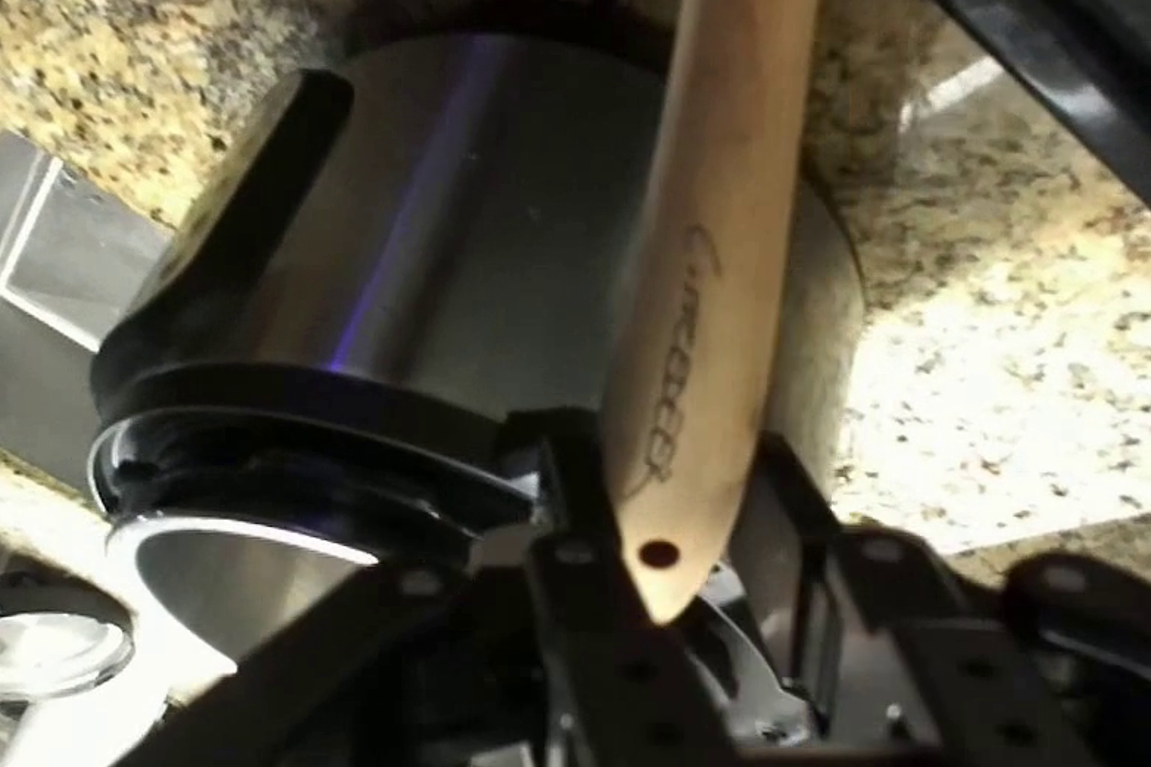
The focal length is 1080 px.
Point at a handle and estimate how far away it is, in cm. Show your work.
Pixel: (691, 364)
Endpoints: (642, 230), (784, 257)
Apparent span = √((784 - 642)² + (257 - 230)²) = 145 px
Actual span ≈ 2.0 cm
Distance from the camera = focal length · actual span / apparent span = 1080 · 2.0 / 145 = 14.9 cm
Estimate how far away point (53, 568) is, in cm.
123.1
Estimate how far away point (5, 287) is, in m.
1.03
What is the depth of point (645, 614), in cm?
10.8
